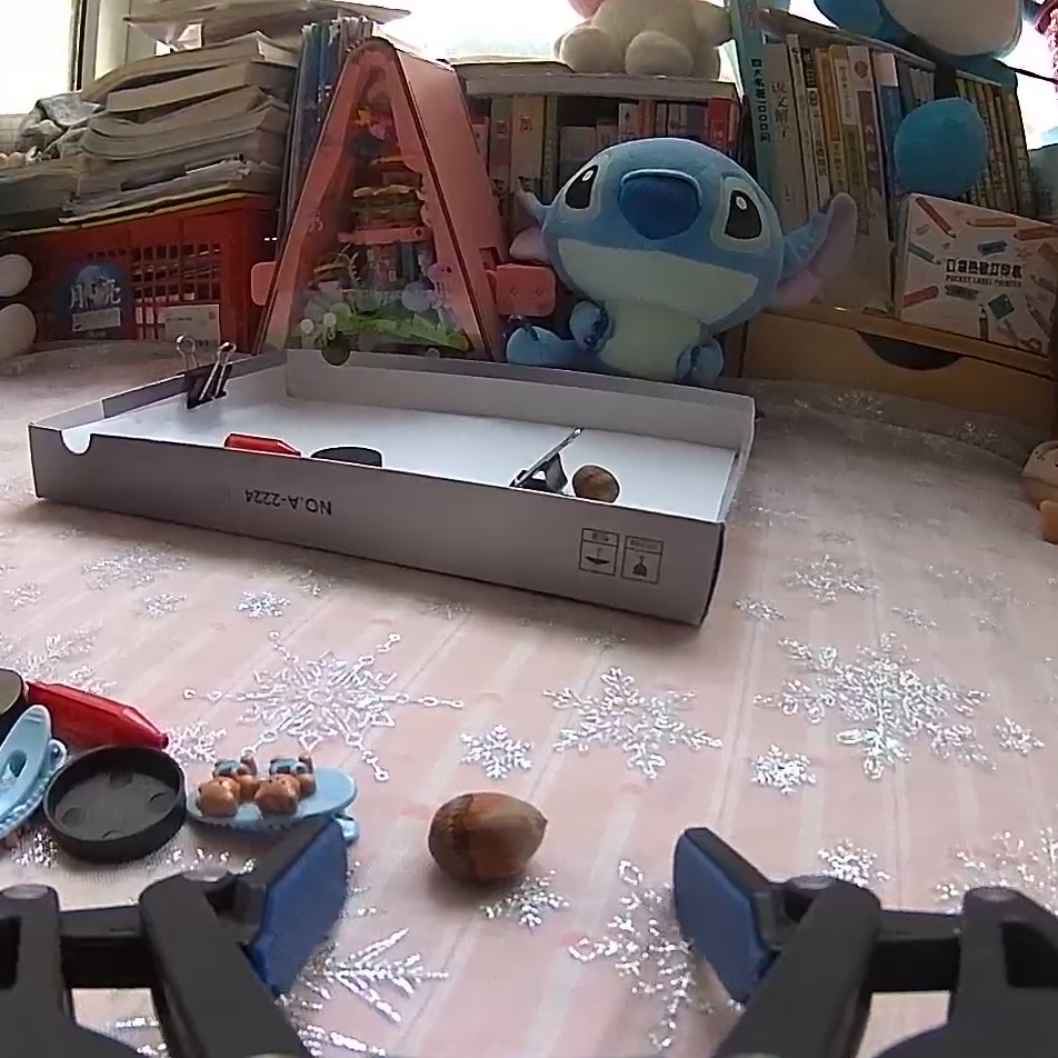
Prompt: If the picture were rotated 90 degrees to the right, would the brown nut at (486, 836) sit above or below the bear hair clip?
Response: below

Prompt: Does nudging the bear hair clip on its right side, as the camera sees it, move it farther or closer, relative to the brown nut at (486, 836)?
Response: farther

